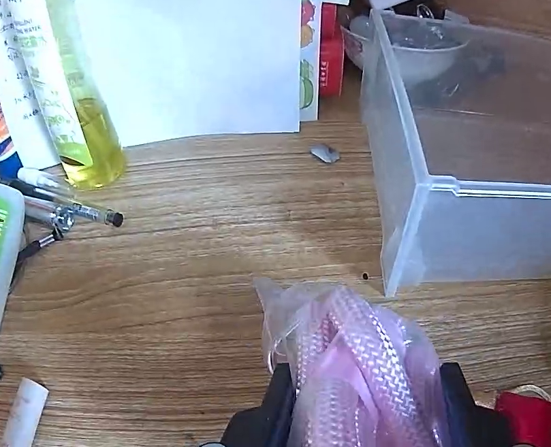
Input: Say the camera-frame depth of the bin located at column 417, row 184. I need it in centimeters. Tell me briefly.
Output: Roughly 13.6 centimetres.
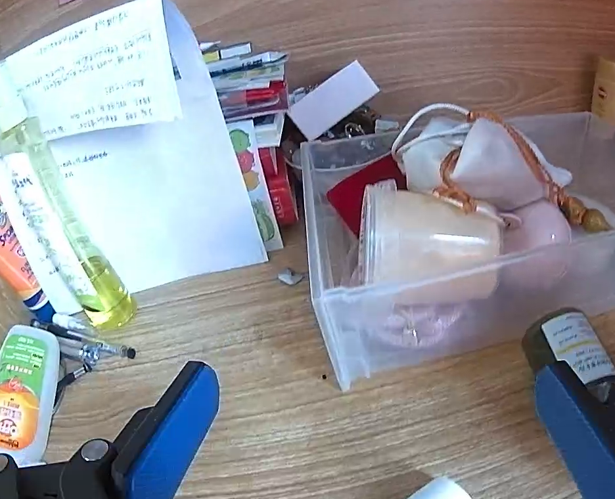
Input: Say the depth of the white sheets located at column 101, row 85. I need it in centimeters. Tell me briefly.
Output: Roughly 19.5 centimetres.
